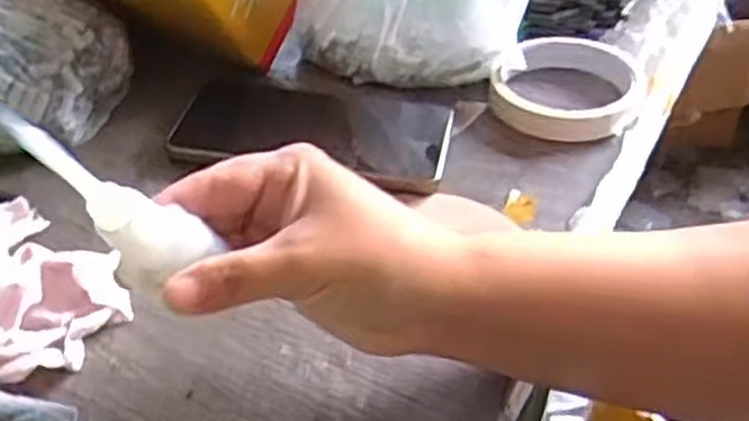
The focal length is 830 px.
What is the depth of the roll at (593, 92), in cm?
50.8
